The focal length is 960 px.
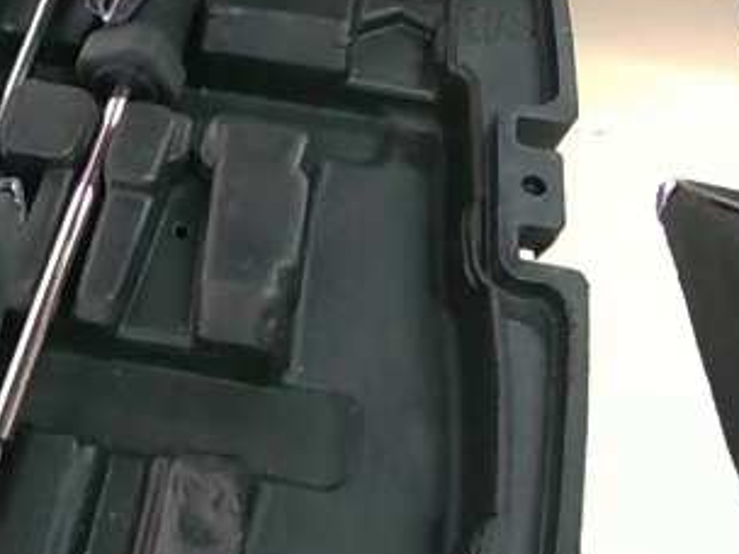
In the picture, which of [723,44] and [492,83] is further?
[723,44]

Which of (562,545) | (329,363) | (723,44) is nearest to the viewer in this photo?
(562,545)

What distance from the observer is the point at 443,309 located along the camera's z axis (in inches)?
7.86

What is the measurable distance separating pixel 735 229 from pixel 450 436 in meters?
0.102

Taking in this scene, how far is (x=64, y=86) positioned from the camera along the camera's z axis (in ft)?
0.638

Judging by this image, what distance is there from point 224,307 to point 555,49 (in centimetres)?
9.5

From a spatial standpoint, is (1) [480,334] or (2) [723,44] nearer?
(1) [480,334]

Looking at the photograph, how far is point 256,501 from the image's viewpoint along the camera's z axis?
17.4 centimetres

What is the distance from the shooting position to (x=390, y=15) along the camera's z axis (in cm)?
22.7

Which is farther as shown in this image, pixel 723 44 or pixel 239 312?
pixel 723 44

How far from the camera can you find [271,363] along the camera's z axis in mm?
183

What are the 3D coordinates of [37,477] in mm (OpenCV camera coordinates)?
(-57, 34, 163)

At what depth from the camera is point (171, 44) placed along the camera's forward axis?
8.06 inches

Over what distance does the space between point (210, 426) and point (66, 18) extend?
10.2 cm

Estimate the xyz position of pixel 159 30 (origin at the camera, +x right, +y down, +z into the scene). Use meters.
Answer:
(-0.046, -0.054, 0.203)

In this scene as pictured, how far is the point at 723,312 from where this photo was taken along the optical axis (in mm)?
95

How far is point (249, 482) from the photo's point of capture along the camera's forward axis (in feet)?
0.563

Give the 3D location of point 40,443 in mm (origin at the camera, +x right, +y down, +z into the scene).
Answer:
(-58, 29, 167)

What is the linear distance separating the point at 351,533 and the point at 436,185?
3.10 inches

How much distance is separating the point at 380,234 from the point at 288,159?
27 mm

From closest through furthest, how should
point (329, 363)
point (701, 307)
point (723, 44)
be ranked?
point (701, 307)
point (329, 363)
point (723, 44)

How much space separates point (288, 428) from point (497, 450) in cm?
3.8

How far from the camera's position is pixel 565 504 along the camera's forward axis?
0.533 ft
